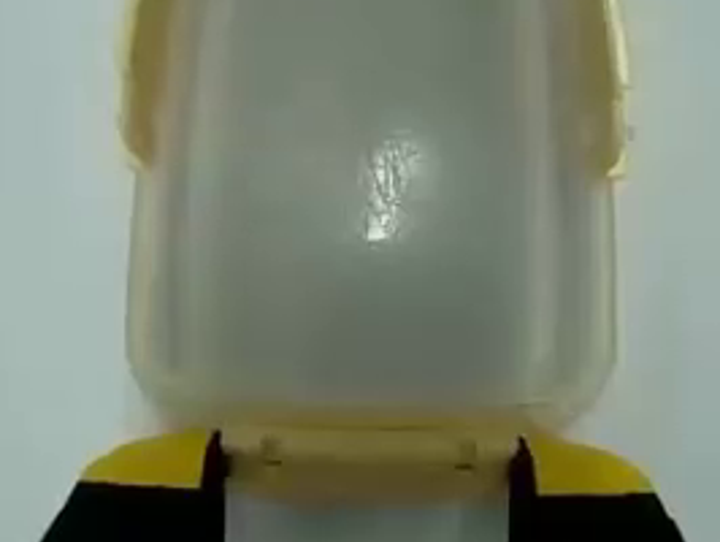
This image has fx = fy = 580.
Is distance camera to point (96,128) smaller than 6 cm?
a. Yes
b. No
b. No
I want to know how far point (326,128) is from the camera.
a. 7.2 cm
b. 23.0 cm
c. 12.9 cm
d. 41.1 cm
c. 12.9 cm
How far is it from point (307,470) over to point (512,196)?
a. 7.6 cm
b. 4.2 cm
a. 7.6 cm
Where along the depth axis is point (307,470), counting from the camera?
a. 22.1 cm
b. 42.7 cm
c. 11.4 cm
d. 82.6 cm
c. 11.4 cm
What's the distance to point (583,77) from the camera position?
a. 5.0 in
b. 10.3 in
a. 5.0 in
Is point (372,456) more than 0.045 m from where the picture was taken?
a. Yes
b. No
a. Yes
